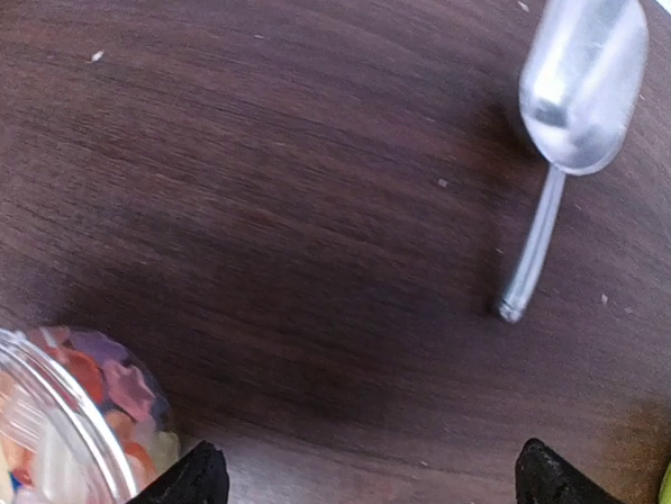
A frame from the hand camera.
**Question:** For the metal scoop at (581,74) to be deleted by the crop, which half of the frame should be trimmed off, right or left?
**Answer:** right

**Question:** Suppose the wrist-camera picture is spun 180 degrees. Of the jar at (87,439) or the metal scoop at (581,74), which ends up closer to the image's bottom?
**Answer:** the metal scoop

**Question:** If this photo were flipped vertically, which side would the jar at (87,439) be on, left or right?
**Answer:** left

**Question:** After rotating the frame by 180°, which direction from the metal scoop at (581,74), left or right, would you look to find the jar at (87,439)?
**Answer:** right

